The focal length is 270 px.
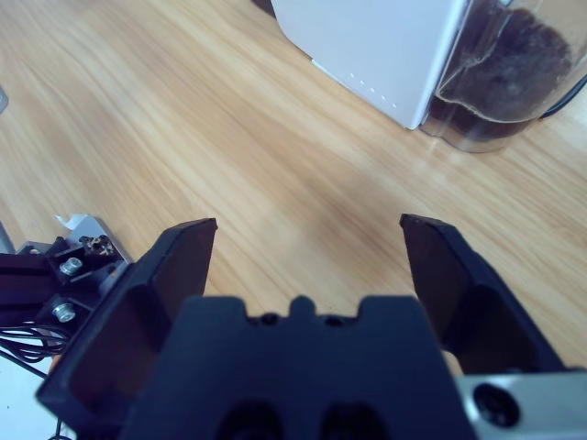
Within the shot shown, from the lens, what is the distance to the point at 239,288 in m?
0.244

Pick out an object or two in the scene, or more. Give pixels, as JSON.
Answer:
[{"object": "clear tank", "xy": [515, 55]}]

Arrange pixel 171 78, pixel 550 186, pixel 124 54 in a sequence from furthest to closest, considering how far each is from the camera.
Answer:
1. pixel 124 54
2. pixel 171 78
3. pixel 550 186

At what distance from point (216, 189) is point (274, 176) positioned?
59mm

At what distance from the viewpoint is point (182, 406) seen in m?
0.042

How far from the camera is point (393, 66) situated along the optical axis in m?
0.189

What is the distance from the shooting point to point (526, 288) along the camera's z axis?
20.2 centimetres

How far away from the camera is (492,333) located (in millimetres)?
70

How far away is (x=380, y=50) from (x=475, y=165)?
119 mm

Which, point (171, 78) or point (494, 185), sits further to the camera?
point (171, 78)

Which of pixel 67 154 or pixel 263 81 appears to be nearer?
pixel 263 81

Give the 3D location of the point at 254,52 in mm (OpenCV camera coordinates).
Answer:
(-48, -188, 283)

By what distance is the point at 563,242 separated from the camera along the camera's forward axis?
20.1cm

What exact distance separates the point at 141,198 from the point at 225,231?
0.102m

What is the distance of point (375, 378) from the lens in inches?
1.75

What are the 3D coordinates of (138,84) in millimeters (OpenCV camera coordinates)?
(-184, -169, 308)

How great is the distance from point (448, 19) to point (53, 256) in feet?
1.094

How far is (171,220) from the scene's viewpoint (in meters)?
0.270
